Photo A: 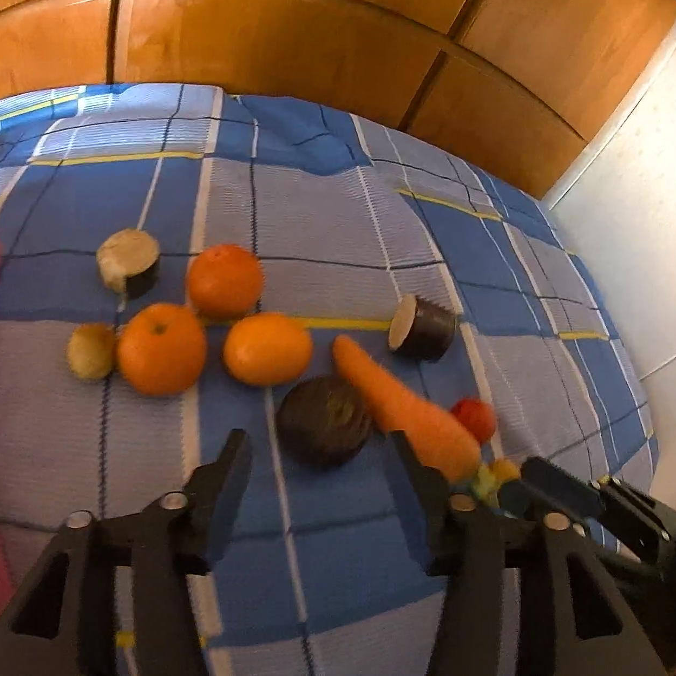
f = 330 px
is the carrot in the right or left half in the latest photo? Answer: Right.
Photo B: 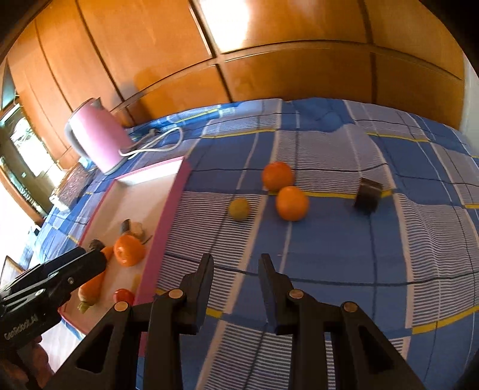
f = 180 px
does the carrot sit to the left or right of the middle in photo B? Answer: Left.
